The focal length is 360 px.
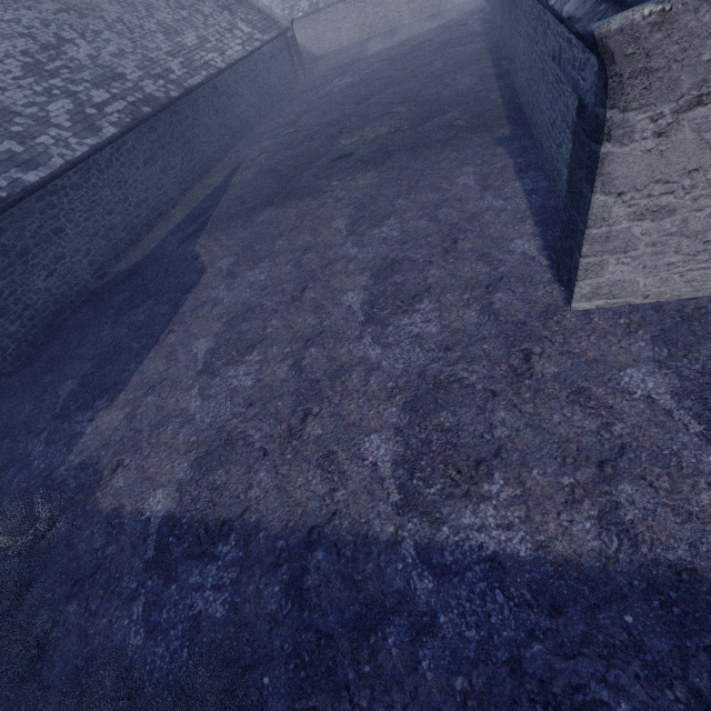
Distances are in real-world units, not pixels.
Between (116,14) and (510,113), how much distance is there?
17.9 metres

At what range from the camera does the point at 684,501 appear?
135 inches

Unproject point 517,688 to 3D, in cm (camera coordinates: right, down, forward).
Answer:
(133, 274, 293)

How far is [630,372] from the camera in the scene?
14.5 ft

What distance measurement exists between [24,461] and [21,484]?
0.58 m

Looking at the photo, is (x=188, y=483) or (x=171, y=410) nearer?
(x=188, y=483)

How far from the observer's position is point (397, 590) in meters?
3.62

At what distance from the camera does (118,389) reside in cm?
730

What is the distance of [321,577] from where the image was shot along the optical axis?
3.90 m

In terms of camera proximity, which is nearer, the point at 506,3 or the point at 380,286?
the point at 380,286

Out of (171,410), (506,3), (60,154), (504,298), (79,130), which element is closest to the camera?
(504,298)

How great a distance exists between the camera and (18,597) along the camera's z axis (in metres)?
4.80

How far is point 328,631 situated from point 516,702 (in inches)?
67.4

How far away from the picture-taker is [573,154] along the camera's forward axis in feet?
15.1

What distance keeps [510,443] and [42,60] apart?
18.9 meters

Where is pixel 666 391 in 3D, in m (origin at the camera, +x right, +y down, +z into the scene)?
(3.62, 0.42, 4.14)

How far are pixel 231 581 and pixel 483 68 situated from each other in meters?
19.3

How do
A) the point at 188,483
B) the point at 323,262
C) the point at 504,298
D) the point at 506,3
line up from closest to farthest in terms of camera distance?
1. the point at 188,483
2. the point at 504,298
3. the point at 323,262
4. the point at 506,3

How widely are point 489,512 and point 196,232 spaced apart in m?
12.0

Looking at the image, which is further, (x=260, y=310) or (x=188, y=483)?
(x=260, y=310)

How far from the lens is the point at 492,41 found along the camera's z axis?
1730 cm

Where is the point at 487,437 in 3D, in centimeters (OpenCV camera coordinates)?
(163, 101, 440)

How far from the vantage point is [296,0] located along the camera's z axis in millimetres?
30594
